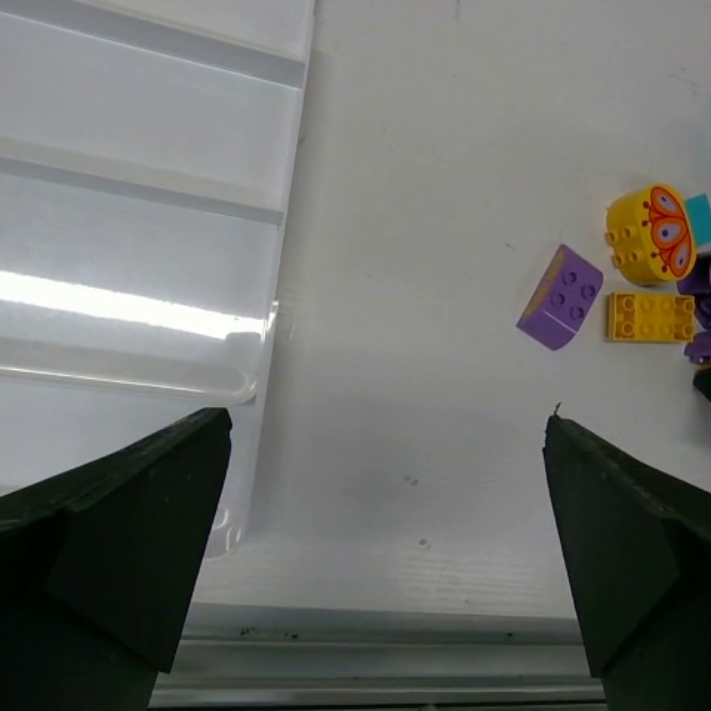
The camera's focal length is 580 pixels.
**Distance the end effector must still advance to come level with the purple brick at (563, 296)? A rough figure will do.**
18 cm.

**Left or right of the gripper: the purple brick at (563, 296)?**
Right.

